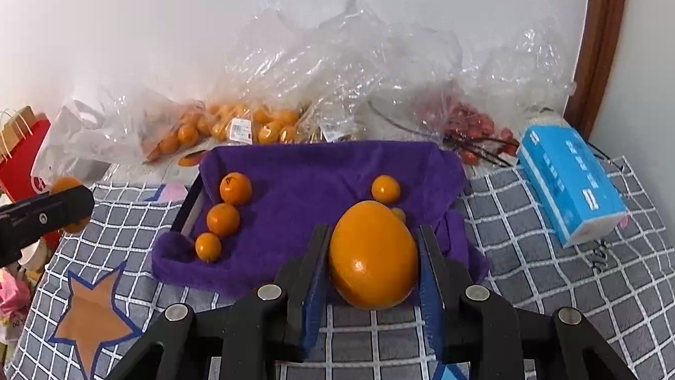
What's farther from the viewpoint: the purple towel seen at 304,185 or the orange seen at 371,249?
the purple towel

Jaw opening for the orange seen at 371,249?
about 3.0 cm

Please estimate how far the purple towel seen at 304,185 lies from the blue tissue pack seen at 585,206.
about 34.2 cm

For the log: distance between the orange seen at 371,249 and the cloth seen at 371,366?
about 20.3 cm

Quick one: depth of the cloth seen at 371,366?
about 22.9 cm

